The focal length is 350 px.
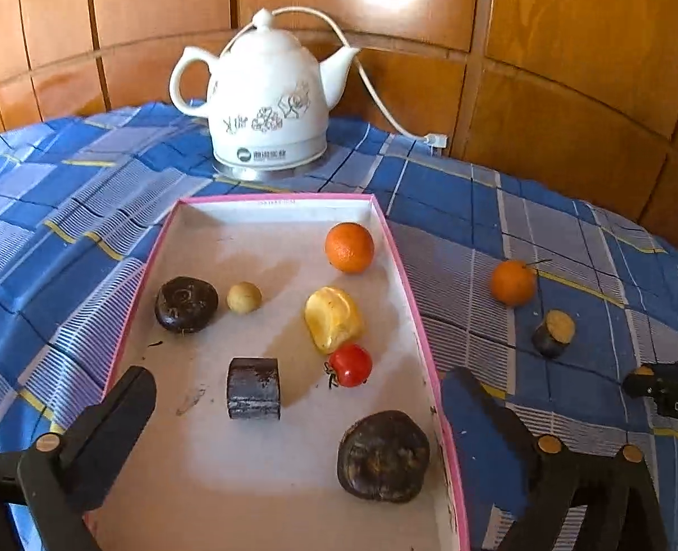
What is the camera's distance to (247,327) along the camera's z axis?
9.29 inches

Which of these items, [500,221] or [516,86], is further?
[516,86]

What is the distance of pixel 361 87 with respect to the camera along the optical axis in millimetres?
481

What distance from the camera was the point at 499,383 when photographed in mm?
224

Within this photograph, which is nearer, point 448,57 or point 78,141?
point 448,57

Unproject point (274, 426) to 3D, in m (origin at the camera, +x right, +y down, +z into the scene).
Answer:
(-0.036, 0.088, 0.186)

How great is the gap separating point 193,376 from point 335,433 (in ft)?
0.317

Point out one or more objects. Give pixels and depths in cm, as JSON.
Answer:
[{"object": "small red tomato", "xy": [349, 365], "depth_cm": 19.8}, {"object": "small tan ball", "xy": [243, 297], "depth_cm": 23.0}, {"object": "white electric kettle", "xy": [267, 109], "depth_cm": 33.1}, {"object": "yellow fruit", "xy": [333, 317], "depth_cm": 21.8}, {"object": "pink-rimmed white tray", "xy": [387, 311], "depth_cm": 25.4}]

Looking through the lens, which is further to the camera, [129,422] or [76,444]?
[129,422]

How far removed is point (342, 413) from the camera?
0.196 metres

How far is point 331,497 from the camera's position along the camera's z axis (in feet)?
0.521

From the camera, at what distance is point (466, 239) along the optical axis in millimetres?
341

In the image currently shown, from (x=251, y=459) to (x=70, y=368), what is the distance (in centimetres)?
13.6

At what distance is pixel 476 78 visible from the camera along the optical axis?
424 millimetres

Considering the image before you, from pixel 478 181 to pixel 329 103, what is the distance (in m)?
0.226

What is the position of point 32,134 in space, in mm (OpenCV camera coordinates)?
(-684, -323, 498)

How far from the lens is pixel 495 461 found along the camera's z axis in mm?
73

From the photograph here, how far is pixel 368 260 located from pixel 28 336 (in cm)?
28.5
